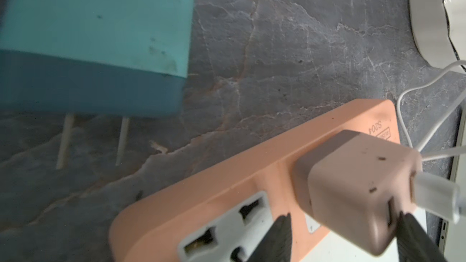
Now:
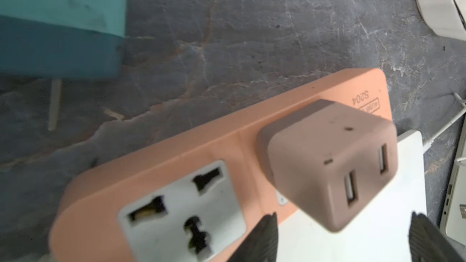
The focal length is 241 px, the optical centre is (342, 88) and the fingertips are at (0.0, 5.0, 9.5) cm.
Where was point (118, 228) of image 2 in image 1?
[177, 260]
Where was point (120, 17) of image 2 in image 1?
[186, 60]
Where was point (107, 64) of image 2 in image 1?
[173, 103]
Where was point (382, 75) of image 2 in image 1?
[392, 105]
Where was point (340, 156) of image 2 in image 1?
[381, 185]
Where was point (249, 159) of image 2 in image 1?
[286, 189]
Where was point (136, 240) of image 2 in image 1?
out of view
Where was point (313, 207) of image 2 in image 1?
[356, 234]
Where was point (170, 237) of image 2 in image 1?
out of view
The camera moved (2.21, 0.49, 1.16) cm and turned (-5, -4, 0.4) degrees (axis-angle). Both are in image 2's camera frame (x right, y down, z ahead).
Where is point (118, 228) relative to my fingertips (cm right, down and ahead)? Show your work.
Match in image 1: (177, 260)
Lens distortion: small
Corrected for the turn = (177, 260) rotated by (5, 4, -0.4) degrees = (210, 225)
Disparity in x = 210 - 118 = 92 px
Pixels from centre = 210 - 342 = -132 px
Depth = (focal length · move right - pixels from centre · move ahead) / disparity = (241 · 2.21 - (-132) · 1.16) / 92 = (532.61 - (-153.12)) / 92 = 685.73 / 92 = 7.5 cm
Right of the camera ≈ -7.0 cm
Down from the camera ≈ 4.1 cm
From the fingertips = (right, down, depth) - fingertips = (-7.0, 4.1, 7.5) - (0.0, 5.0, 9.5) = (-7.0, -0.9, -2.0) cm
Between the fingers? no
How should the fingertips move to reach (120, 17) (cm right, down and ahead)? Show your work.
Match in image 1: (186, 60)
Lens distortion: small
Corrected for the turn = (186, 60) rotated by (5, 4, -0.4) degrees = (207, 41)
Disparity in x = 207 - 120 = 87 px
Pixels from centre = 207 - 342 = -135 px
Depth = (focal length · move right - pixels from centre · move ahead) / disparity = (241 · 2.21 - (-135) · 1.16) / 87 = (532.61 - (-156.6)) / 87 = 689.21 / 87 = 7.9 cm
Right of the camera = (x - centre x) · depth / focal length = (120 - 342) · 7.9 / 241 = -7.3 cm
Down from the camera = (y - centre y) · depth / focal length = (17 - 88) · 7.9 / 241 = -2.3 cm
From the fingertips = (right, down, depth) - fingertips = (-7.3, -2.3, 7.9) - (0.0, 5.0, 9.5) = (-7.3, -7.3, -1.6) cm
Between the fingers? no
